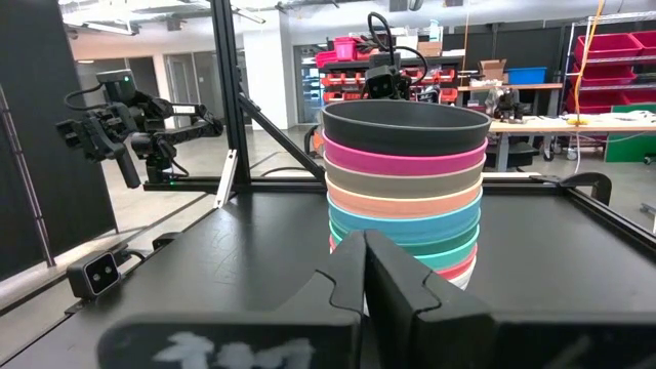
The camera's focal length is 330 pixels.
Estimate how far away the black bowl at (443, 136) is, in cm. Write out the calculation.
Actual size ≈ 13.4 cm
Edges: (323, 123), (486, 132)
Size in pixels = sqrt((486 - 323)^2 + (132 - 123)^2) = 163 px
Distance = focal length * actual size / size in pixels = 330 * 13.4 / 163 = 27.1 cm
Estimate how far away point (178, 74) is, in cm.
542.2
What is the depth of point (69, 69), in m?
2.663
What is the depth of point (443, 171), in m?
0.262
